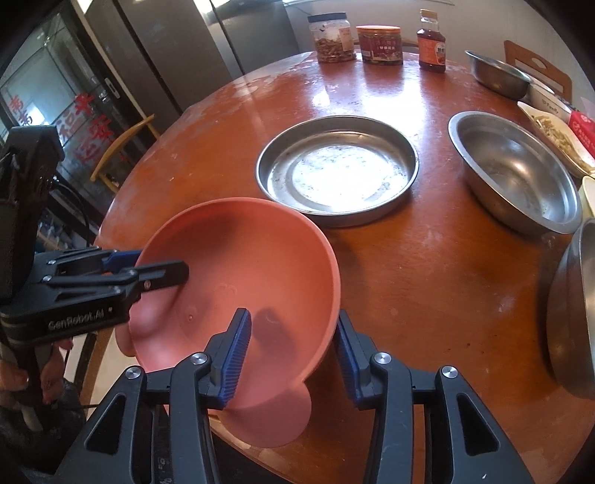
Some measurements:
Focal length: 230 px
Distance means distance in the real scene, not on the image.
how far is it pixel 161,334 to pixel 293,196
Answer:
~0.151 metres
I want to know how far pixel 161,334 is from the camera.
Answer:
~0.138 metres
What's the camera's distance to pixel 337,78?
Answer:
~0.329 metres
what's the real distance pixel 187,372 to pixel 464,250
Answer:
~0.175 metres
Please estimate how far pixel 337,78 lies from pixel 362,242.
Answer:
~0.364 metres
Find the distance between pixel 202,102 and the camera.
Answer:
~0.450 metres
